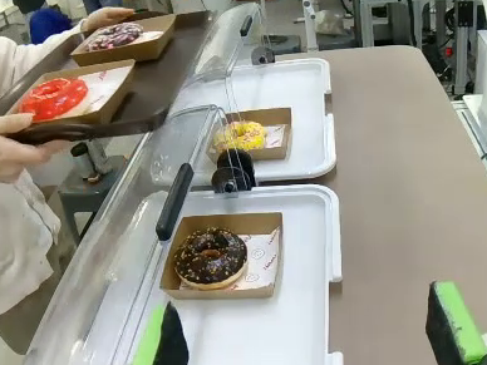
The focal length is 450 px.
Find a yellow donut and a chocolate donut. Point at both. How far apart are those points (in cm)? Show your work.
Yellow donut: pixel (240, 136), depth ≈ 78.2 cm
Chocolate donut: pixel (211, 257), depth ≈ 55.7 cm
Gap across the image ≈ 17.0 cm
Depth gap = 78.2 - 55.7 = 22.5 cm
Distance = √(gap across the image² + depth gap²) = √(17.0² + 22.5²) = 28.2 cm
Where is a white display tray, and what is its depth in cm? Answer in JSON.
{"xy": [298, 85], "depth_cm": 94.9}
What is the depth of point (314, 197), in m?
0.638
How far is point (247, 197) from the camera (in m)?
0.655
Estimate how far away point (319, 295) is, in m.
0.512
